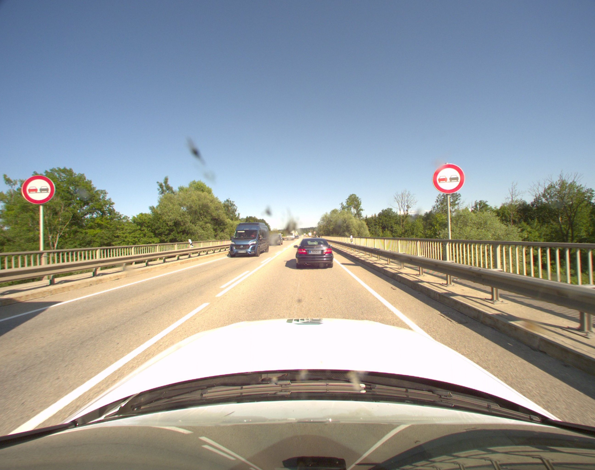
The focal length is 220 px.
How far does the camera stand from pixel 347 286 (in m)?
6.42

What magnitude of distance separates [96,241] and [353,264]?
2305 inches

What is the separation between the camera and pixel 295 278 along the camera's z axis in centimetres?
766

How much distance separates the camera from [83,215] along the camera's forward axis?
161ft

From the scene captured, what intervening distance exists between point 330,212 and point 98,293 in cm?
6594

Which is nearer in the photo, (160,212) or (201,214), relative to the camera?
(160,212)

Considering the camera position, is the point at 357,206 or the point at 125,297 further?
the point at 357,206

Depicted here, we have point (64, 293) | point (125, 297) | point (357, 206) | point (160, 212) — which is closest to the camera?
point (125, 297)

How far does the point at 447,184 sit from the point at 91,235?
6261 centimetres

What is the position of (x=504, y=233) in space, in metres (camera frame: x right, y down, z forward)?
(23.08, 0.01, 25.34)

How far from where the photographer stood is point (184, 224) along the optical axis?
41499 mm

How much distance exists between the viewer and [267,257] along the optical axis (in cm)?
1540

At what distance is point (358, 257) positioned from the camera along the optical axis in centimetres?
1249

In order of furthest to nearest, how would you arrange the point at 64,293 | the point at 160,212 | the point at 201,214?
the point at 201,214, the point at 160,212, the point at 64,293

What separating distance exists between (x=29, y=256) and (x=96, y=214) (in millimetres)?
54393

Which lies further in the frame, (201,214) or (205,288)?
(201,214)

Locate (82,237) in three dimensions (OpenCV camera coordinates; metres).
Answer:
(-44.71, 0.83, 45.47)

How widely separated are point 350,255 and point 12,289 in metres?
14.1

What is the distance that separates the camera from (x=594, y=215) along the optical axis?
126ft

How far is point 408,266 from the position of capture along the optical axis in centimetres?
850

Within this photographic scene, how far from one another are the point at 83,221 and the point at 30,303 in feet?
191

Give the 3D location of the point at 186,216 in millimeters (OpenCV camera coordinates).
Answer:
(-20894, -3126, 40447)

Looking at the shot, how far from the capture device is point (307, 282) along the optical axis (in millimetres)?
7142
